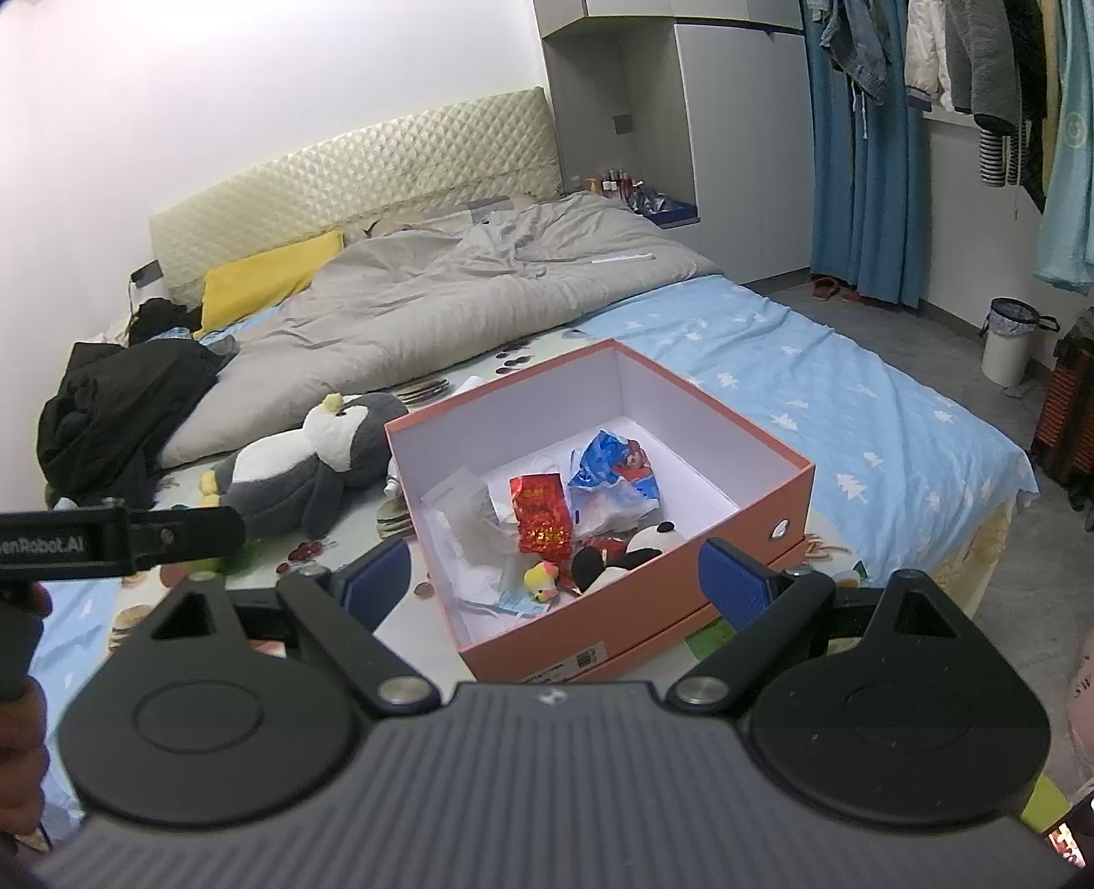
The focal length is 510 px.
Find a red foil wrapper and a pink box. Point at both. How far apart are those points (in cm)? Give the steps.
Red foil wrapper: pixel (545, 526), depth: about 48.6 cm
Pink box: pixel (727, 479), depth: about 51.0 cm
Offset across the image: about 19.4 cm
Depth offset = 51.0 - 48.6 = 2.4 cm
Straight-line distance = sqrt(offset across the image^2 + depth offset^2) = sqrt(19.4^2 + 2.4^2) = 19.5 cm
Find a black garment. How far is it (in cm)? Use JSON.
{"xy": [119, 403], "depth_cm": 71.9}
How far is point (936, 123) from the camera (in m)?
1.401
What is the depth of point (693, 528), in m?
0.499
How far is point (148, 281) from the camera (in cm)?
168.3
